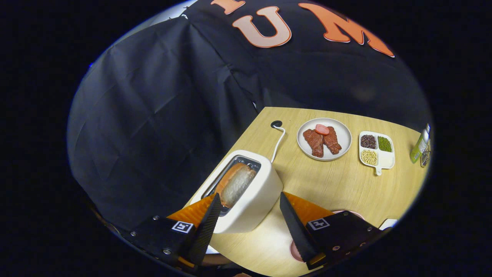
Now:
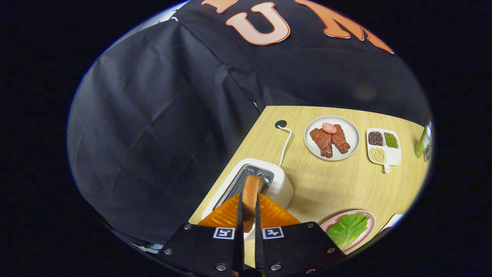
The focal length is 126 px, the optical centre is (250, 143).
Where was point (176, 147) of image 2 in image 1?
[174, 141]
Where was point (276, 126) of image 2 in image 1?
[272, 126]
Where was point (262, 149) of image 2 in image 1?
[256, 147]
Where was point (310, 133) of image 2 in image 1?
[303, 133]
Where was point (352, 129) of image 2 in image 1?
[345, 131]
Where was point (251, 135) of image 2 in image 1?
[247, 133]
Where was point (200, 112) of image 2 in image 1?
[200, 109]
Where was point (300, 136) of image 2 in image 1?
[293, 135]
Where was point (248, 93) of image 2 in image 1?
[248, 93]
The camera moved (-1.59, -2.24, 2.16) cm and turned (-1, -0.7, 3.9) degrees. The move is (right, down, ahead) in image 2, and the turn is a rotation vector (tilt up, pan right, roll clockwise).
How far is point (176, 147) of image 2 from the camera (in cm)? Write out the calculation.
In image 1: (174, 141)
Lens distortion: too large to triangulate
Depth ≈ 66.0 cm
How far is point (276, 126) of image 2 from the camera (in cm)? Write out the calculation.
In image 1: (272, 126)
Lens distortion: small
Without the rotation = (272, 126) rotated by (1, 0.7, -3.9) degrees = (272, 122)
Parallax in x = 272 - 276 = -4 px, too small to triangulate
Depth ≈ 56.1 cm
